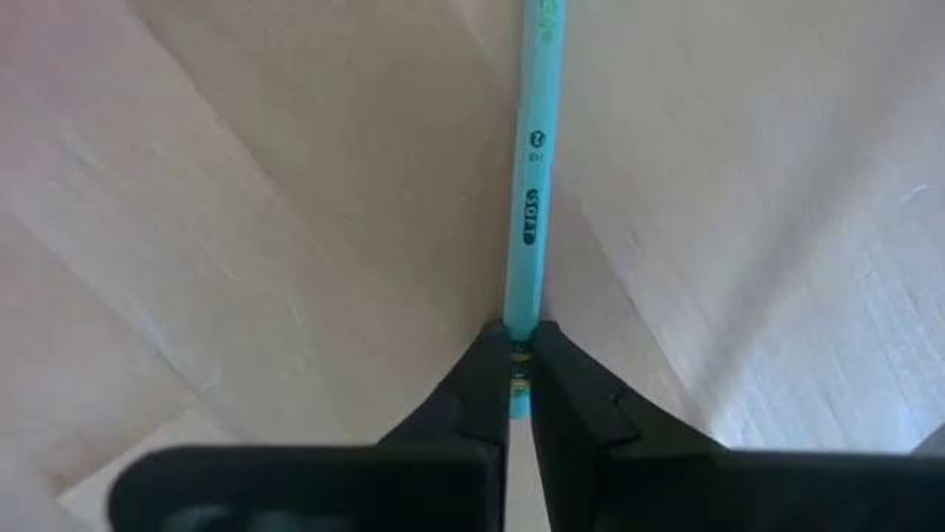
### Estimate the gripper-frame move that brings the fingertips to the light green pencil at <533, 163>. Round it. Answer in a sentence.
In the tool frame, the light green pencil at <533, 163> is offset from the fingertips by 0.00 meters right, 0.04 meters up and 0.01 meters back.

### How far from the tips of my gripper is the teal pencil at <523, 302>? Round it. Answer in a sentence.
Right now, the teal pencil at <523, 302> is 0.02 meters from the gripper tips.

